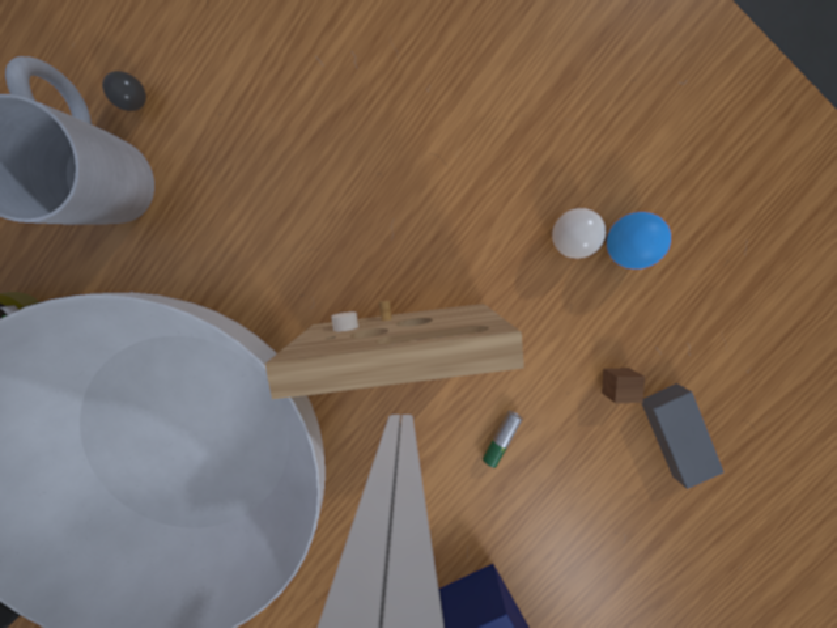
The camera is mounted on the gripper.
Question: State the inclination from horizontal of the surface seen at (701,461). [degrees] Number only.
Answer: 0

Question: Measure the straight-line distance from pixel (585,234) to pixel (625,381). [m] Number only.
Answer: 0.127

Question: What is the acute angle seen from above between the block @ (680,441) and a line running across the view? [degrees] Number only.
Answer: 63

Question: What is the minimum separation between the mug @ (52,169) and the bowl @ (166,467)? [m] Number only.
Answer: 0.047

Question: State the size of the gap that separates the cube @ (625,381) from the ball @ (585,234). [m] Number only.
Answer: 0.101

